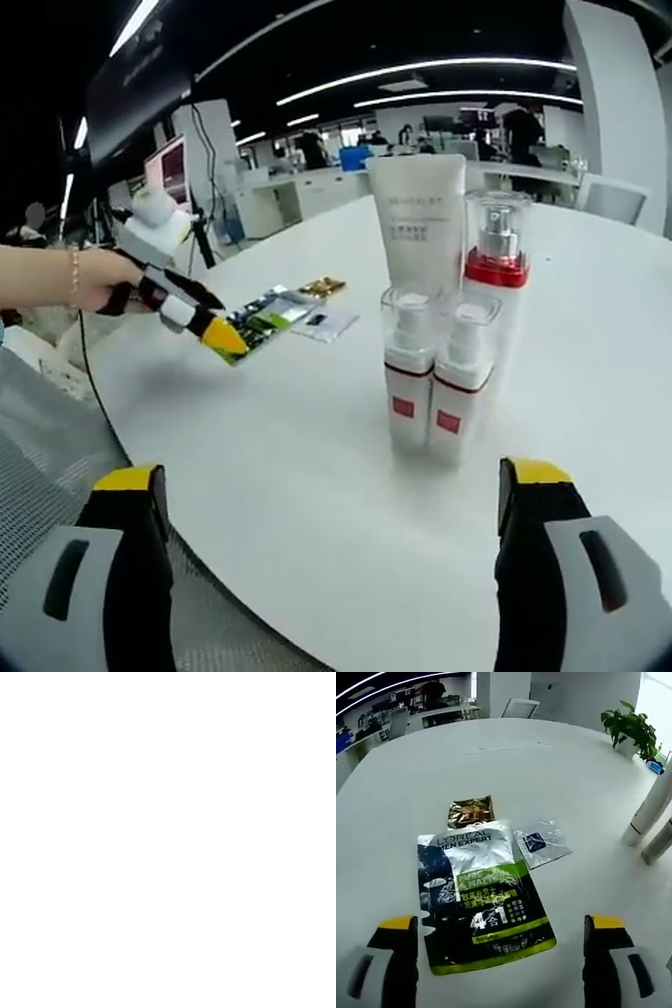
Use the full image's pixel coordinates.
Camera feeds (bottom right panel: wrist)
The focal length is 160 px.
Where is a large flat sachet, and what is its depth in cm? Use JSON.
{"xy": [480, 899], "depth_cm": 14.8}
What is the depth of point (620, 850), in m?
0.19
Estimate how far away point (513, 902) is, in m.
0.15
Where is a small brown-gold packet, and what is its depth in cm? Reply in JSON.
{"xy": [470, 811], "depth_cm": 22.0}
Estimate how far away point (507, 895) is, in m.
0.15
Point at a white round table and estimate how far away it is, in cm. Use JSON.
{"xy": [389, 809], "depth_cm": 22.8}
